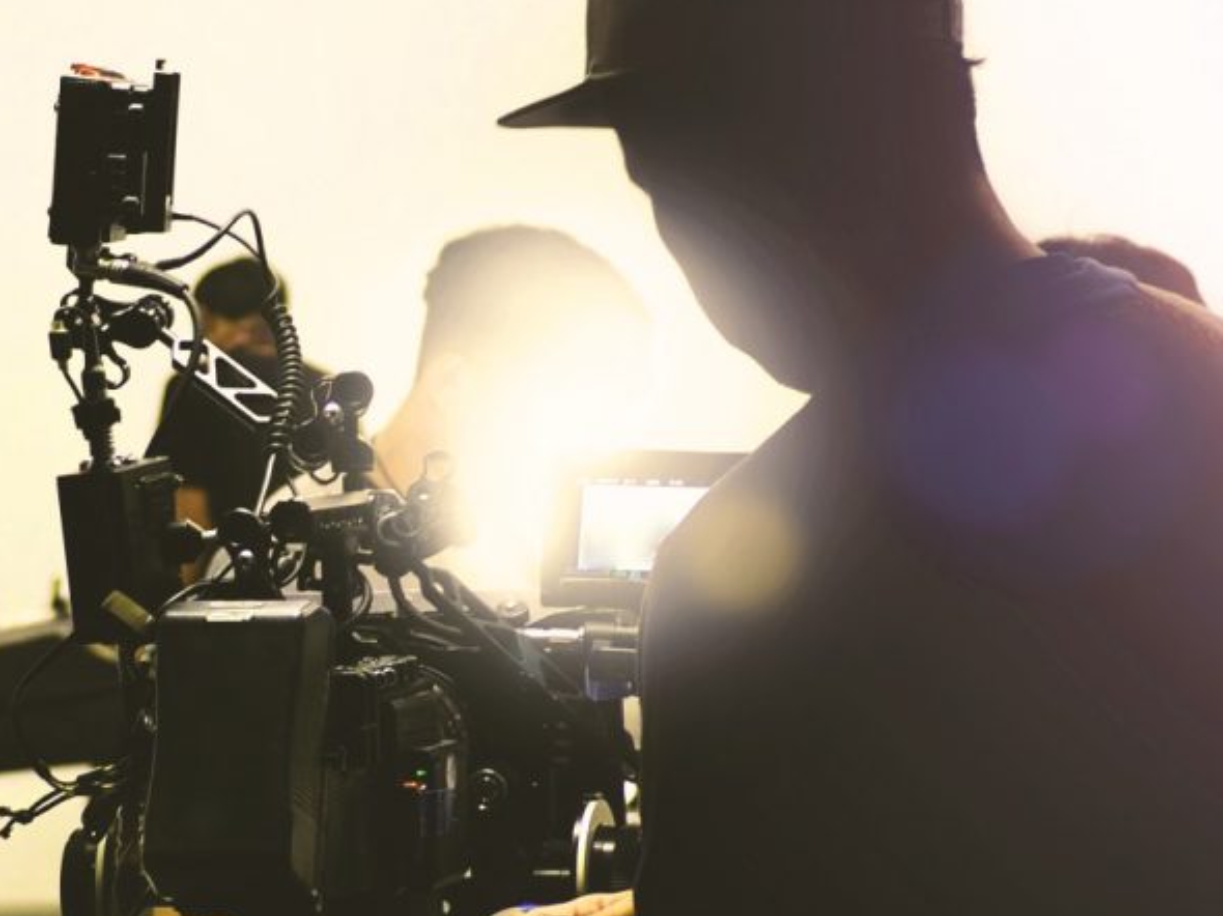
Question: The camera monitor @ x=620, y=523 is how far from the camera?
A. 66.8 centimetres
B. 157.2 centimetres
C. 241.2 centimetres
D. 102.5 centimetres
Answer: C

